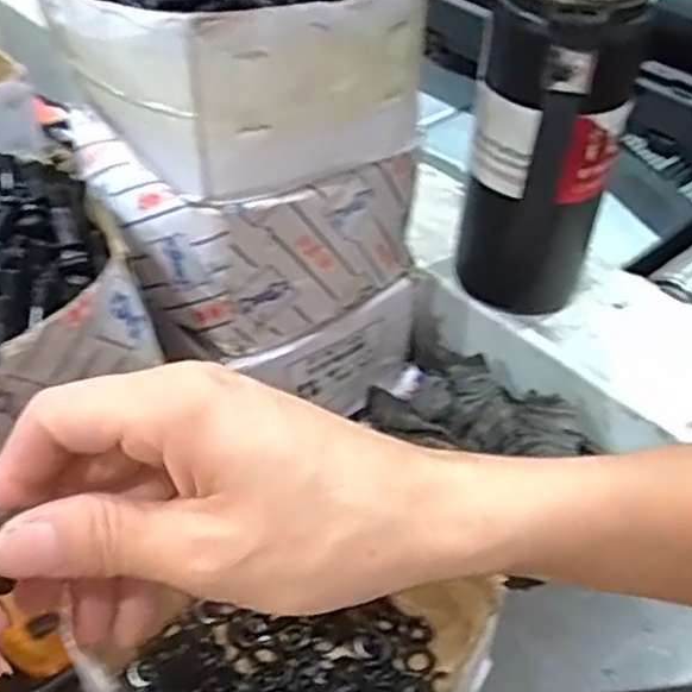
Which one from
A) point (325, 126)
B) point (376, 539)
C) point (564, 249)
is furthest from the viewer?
point (564, 249)

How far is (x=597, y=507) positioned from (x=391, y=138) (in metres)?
0.212

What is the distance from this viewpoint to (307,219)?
36.7 cm

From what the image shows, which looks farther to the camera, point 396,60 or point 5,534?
point 396,60

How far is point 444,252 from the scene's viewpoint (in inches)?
19.55

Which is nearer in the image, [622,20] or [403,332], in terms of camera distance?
[622,20]

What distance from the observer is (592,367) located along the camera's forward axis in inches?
17.09

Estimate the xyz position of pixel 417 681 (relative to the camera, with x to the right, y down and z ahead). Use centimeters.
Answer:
(3.3, 15.3, 36.5)

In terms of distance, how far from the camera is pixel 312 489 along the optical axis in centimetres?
21.8

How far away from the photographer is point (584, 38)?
0.340 m

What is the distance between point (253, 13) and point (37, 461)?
181mm

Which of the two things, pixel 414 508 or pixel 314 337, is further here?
pixel 314 337

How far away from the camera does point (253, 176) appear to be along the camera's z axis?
1.126 feet

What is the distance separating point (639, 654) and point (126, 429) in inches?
11.26

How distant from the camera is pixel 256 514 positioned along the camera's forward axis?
21.8 cm

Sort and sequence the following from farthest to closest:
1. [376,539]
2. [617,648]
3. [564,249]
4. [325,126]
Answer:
[564,249] > [617,648] > [325,126] > [376,539]

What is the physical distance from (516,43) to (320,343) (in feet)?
0.578

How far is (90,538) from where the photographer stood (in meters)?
0.225

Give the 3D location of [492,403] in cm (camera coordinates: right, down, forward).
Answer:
(8.2, 3.2, 44.3)

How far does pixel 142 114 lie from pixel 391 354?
0.689ft

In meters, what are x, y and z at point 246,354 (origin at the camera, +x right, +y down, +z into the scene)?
(-0.049, 0.004, 0.401)

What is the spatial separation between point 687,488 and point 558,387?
202mm

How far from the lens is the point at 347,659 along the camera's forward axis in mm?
369
